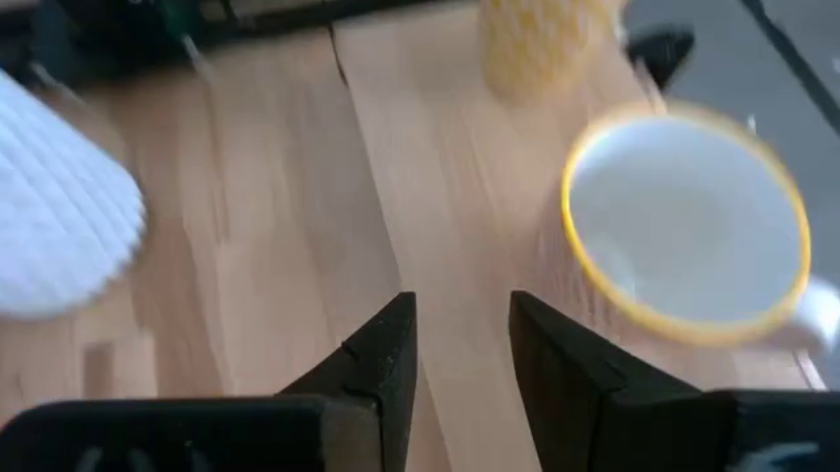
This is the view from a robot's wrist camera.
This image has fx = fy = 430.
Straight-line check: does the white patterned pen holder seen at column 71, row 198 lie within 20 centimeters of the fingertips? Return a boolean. False
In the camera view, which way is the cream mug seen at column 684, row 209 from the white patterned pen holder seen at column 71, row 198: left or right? Right
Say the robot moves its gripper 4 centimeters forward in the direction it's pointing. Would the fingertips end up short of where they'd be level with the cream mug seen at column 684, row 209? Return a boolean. True
